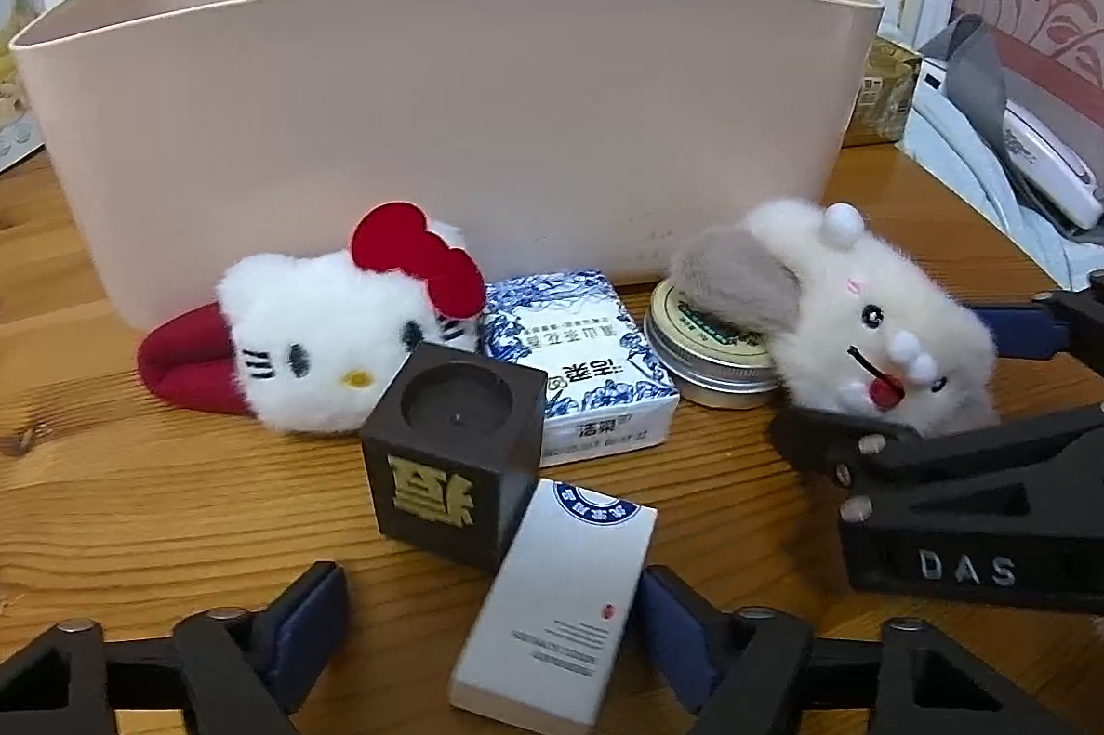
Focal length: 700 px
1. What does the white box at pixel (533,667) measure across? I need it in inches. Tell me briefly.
About 1.2 inches across.
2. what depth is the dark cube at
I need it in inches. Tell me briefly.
5.4 inches, roughly.
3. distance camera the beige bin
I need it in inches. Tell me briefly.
Depth: 6.8 inches.
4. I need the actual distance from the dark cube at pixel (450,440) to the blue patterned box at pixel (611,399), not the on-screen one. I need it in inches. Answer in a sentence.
I'd say 2.4 inches.
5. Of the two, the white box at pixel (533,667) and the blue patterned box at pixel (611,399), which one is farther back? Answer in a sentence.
That would be the blue patterned box.
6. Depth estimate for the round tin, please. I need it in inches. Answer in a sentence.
It's 7.7 inches away.
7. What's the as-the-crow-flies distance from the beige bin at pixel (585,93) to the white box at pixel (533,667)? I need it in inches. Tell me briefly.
Just about 5.7 inches.
